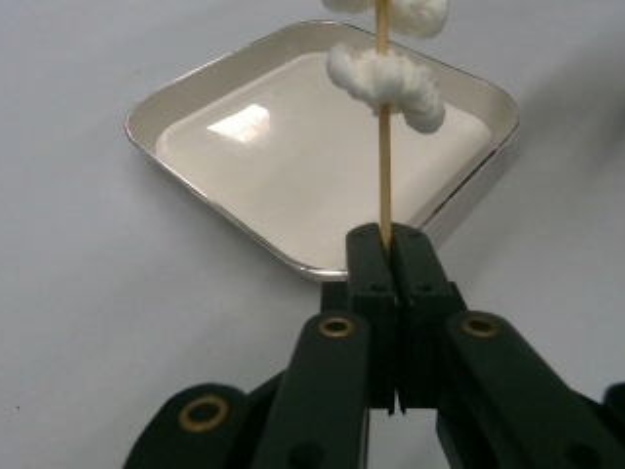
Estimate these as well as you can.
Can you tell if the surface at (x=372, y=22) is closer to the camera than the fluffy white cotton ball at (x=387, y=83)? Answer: nope
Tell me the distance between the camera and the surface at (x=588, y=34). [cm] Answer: 28.7 centimeters
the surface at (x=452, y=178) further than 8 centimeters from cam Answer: yep
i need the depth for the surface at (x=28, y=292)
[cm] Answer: 16.7 centimeters
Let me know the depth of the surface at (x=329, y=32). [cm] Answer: 26.2 centimeters
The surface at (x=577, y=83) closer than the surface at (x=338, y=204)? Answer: nope
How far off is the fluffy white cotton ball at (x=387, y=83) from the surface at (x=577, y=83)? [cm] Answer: 21.5 centimeters
